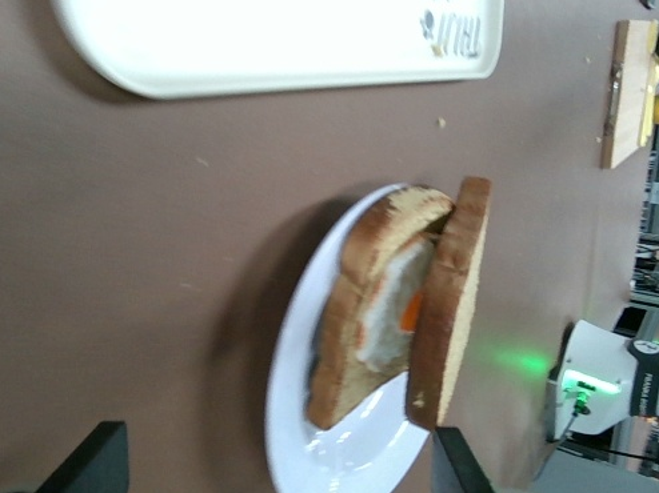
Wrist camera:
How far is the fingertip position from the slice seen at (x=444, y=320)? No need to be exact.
12 cm
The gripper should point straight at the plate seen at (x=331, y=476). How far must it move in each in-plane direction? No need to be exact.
right 2 cm; down 9 cm
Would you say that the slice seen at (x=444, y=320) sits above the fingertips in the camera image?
yes
